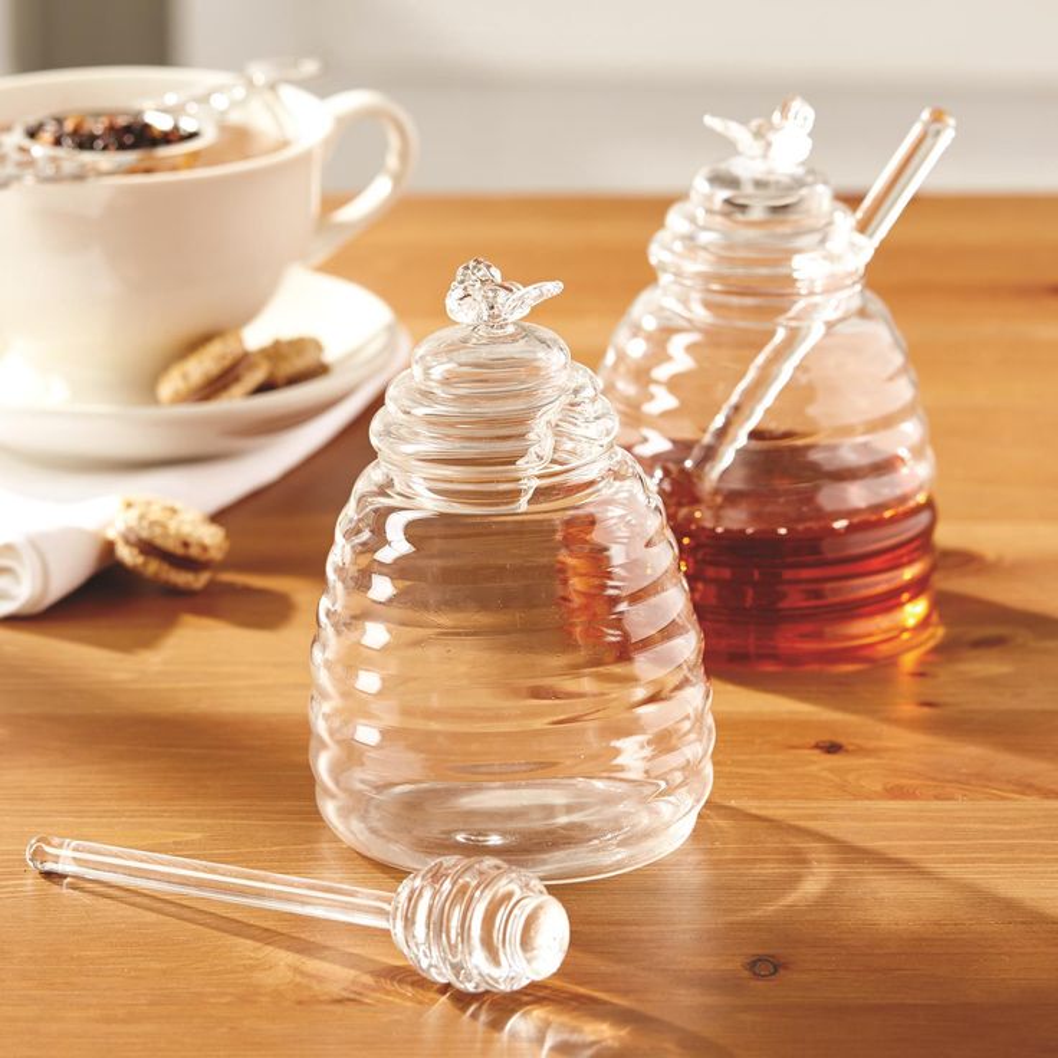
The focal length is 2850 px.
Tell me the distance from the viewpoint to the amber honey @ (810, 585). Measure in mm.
748
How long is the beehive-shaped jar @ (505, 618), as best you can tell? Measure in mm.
137
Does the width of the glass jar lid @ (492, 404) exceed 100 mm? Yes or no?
No
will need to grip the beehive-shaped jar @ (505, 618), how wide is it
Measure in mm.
85
